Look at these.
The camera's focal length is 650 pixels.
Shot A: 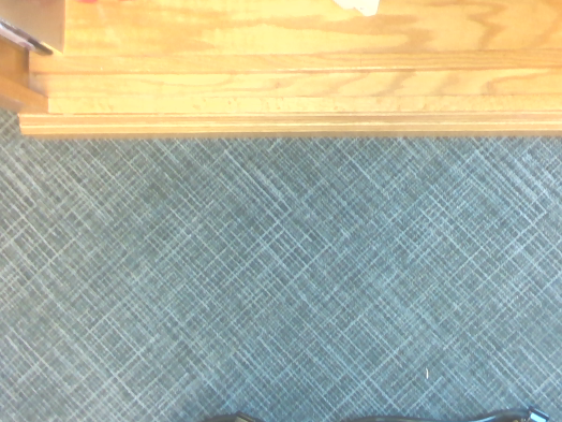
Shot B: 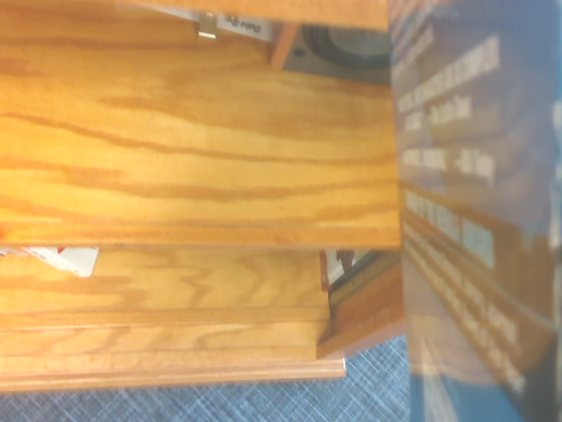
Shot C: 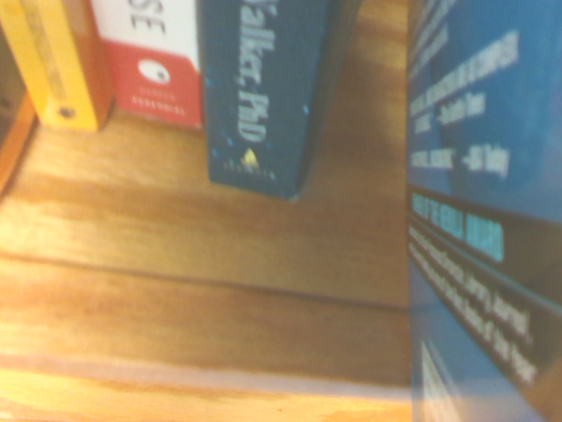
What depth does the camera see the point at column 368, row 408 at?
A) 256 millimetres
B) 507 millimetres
B
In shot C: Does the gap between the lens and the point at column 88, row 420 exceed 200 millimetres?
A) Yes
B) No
A
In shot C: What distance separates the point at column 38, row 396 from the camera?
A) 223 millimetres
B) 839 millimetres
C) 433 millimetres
C
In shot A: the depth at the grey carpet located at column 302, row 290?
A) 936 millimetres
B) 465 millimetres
A
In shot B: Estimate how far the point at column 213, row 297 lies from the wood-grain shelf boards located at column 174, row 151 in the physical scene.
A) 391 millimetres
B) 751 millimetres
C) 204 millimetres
A
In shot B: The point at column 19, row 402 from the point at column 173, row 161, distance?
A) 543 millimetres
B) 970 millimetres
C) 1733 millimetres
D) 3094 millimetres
A
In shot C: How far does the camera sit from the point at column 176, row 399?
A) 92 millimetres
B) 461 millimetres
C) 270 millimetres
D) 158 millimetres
B
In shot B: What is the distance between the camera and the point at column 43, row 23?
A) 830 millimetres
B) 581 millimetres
B
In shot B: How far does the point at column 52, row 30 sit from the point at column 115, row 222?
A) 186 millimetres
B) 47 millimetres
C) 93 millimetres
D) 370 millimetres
A
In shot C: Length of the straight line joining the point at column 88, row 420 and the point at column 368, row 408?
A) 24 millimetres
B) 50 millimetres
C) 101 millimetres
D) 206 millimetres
D
